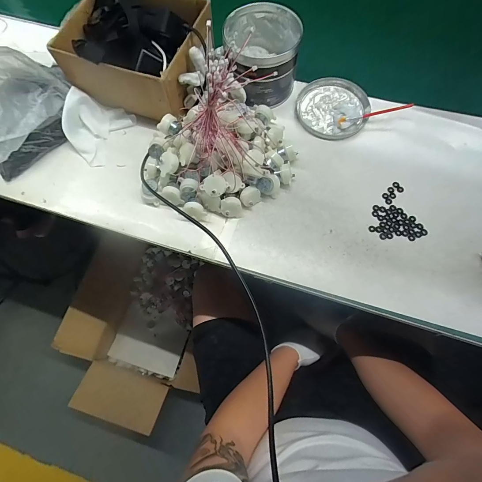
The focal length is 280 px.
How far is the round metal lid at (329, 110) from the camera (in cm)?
51.3
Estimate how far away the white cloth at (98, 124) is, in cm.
49.1
